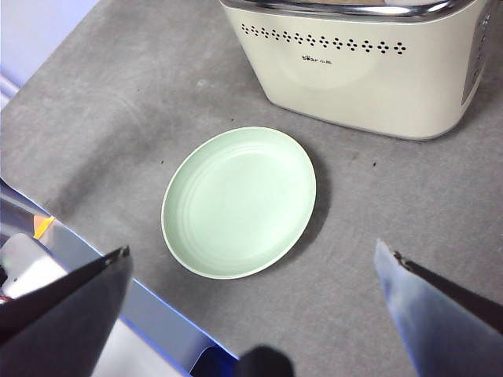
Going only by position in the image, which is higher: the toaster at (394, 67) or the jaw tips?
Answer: The toaster at (394, 67).
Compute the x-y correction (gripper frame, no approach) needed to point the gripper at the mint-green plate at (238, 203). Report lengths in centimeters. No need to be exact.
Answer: 2 cm to the left and 11 cm down.
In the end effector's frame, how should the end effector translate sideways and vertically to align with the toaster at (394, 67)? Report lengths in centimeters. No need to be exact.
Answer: 12 cm to the right and 6 cm up.
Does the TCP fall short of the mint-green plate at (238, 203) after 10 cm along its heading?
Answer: Yes.
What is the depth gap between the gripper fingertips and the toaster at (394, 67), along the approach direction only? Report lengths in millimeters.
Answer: Roughly 207 mm.
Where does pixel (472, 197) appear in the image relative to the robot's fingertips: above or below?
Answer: Above.
